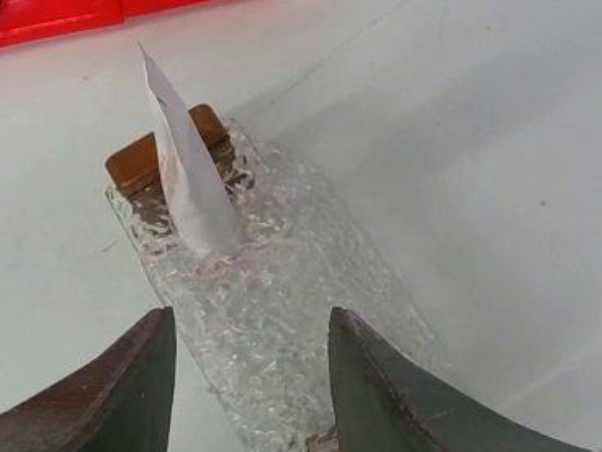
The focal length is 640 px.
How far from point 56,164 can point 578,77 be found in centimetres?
32.8

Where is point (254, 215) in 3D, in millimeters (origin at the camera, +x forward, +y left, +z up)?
(377, 28, 6)

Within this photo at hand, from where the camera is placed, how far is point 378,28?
421 millimetres

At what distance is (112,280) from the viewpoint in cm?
37.1

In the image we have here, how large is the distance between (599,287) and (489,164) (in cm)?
9.2

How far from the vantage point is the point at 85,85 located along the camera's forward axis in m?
0.413

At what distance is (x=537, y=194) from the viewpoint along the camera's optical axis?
1.256ft

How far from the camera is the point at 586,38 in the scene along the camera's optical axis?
415mm

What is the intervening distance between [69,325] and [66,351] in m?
0.015

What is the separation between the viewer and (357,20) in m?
0.423

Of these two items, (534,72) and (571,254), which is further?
(534,72)

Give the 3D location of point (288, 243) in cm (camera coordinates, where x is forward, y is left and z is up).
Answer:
(37.2, 0.8, -1.0)

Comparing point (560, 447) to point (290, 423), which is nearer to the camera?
point (560, 447)

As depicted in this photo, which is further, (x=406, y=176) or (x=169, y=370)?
(x=406, y=176)

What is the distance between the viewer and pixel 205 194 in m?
0.264

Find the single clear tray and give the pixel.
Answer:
[288, 328]

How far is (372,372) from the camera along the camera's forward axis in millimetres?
102

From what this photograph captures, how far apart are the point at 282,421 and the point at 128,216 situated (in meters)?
0.150
